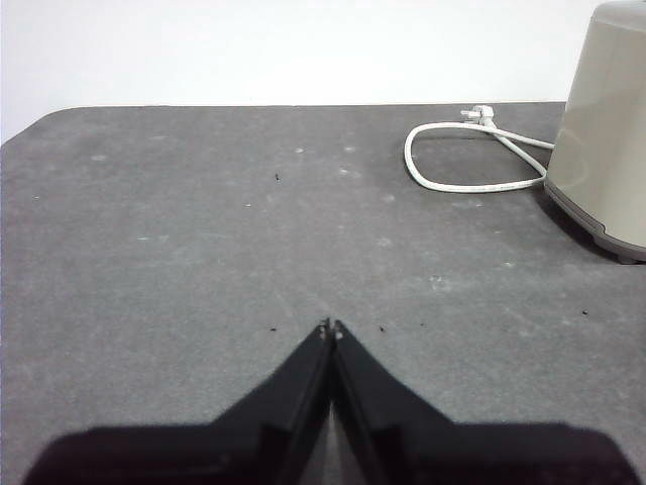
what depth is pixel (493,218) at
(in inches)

~17.3 inches

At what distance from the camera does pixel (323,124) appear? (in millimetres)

~672 millimetres

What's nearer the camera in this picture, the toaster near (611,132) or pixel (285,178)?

The toaster near (611,132)

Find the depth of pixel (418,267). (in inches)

~14.6 inches

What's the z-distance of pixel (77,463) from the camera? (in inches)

~2.0 inches

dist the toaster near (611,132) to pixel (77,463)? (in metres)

~0.407 metres

